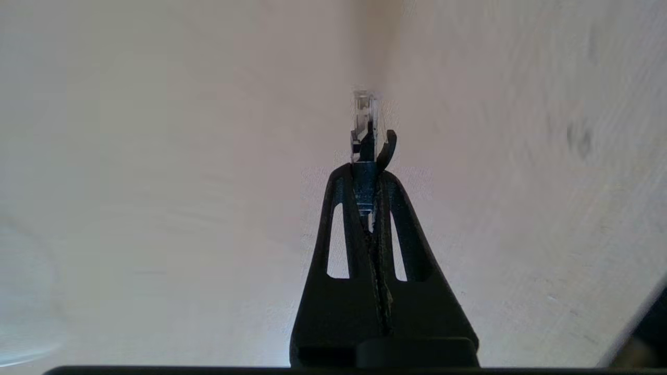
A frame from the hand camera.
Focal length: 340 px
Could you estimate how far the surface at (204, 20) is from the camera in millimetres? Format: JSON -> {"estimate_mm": 137}
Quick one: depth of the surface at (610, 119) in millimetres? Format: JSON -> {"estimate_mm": 133}
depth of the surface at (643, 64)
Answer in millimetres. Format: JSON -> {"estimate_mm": 125}
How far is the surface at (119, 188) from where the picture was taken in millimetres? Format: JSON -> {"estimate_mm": 172}
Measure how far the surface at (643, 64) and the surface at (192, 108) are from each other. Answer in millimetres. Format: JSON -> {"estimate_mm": 180}
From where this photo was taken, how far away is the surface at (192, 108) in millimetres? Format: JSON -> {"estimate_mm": 152}
